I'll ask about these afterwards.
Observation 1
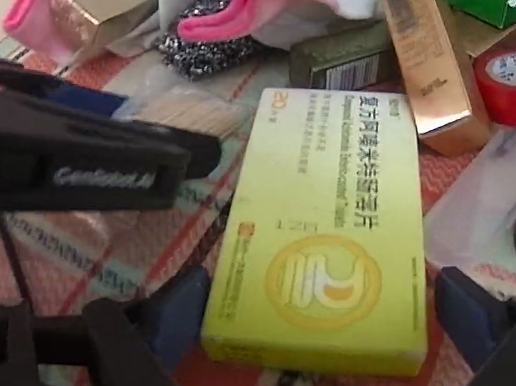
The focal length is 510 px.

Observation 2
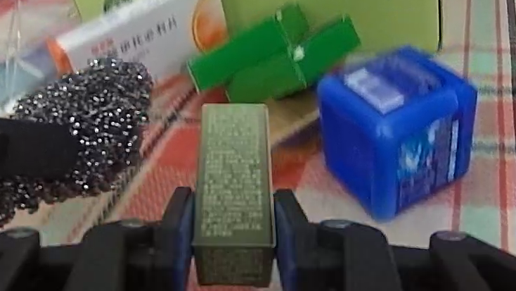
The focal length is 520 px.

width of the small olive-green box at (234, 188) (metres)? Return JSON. {"answer_m": 0.019}
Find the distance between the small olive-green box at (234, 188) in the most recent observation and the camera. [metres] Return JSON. {"answer_m": 0.130}
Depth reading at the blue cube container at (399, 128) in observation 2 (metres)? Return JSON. {"answer_m": 0.203}
